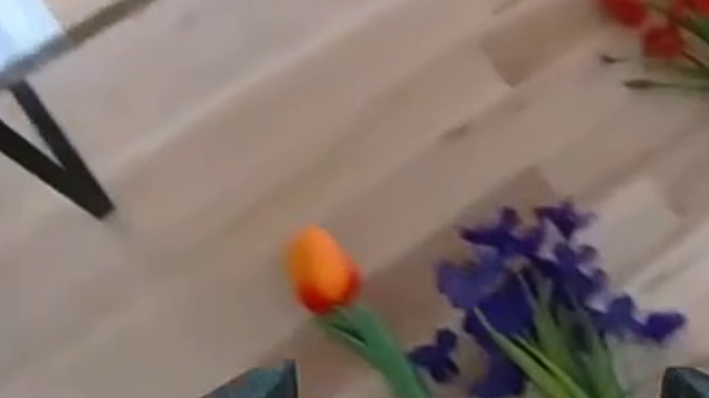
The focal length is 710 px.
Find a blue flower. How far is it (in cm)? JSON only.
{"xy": [433, 357], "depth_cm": 38.5}
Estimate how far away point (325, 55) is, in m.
0.421
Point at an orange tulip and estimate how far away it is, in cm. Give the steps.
Position in the image: (322, 270)
Opposite edges: (307, 228), (336, 306)
Span in pixels = √((336 - 307)² + (306 - 228)²) = 83 px
True span ≈ 4.4 cm
Distance = focal length × true span / span in pixels = 710 × 4.4 / 83 = 37.6 cm
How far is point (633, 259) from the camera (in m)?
0.402
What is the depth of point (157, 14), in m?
0.422
